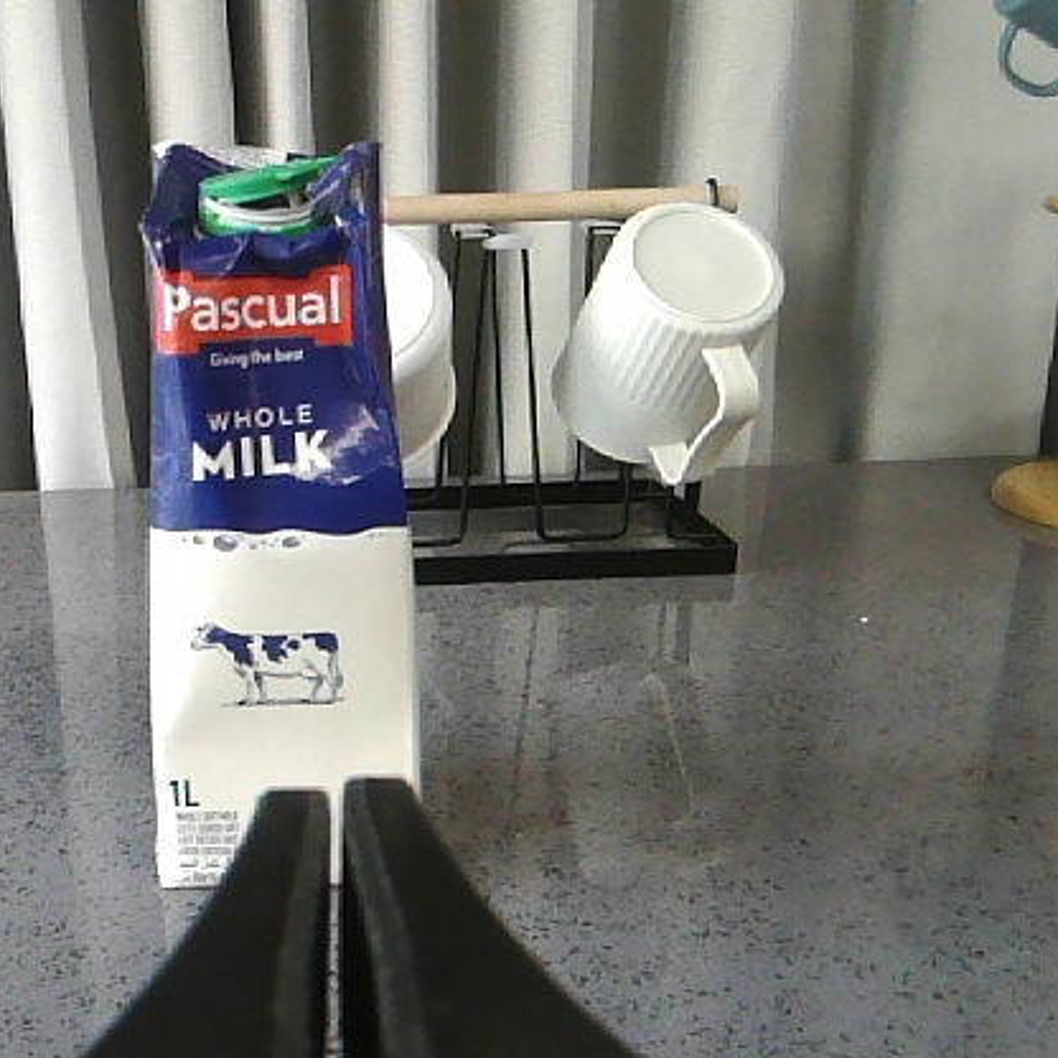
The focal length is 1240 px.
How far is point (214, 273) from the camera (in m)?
0.300
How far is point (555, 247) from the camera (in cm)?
73.1
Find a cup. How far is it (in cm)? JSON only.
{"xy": [654, 380], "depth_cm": 54.8}
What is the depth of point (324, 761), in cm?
32.8
